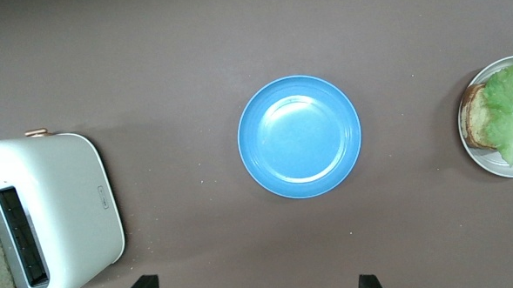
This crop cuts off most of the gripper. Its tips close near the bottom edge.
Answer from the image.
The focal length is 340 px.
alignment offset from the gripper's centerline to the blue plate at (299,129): right by 3.9 centimeters, up by 6.9 centimeters
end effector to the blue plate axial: 39.9 centimeters
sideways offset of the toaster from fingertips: left by 27.0 centimeters
